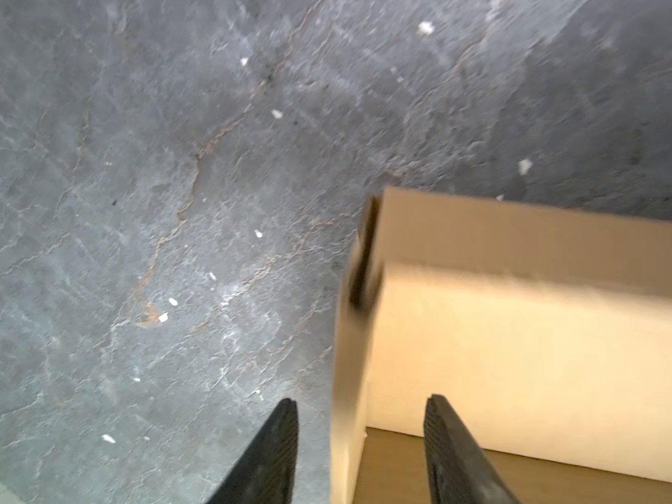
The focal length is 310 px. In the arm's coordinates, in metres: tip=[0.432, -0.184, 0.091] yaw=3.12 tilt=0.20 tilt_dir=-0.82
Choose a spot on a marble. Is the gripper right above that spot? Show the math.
Marble: pixel (119, 183)
Spot straight below the gripper: (378, 292)
Error right in the picture ≈ -0.139 m
Error up in the picture ≈ 0.053 m
Picture right, in the arm's axes = (cos(yaw), sin(yaw)) = (cos(3.12), sin(3.12)) = (-1.000, 0.022)
Picture up, in the arm's axes = (-sin(yaw), cos(yaw)) = (-0.022, -1.000)
Move = error right · picture right + error up · picture up = -0.139 · (-1.000, 0.022) + 0.053 · (-0.022, -1.000) = (0.138, -0.056) m
Goal = tip + move = (0.432, -0.184) + (0.138, -0.056) = (0.570, -0.240) m
Distance to move = √(0.138² + (-0.056)²) = 0.149 m
Lined up (within 0.02 m)? 0.149 ≥ 0.02, so no
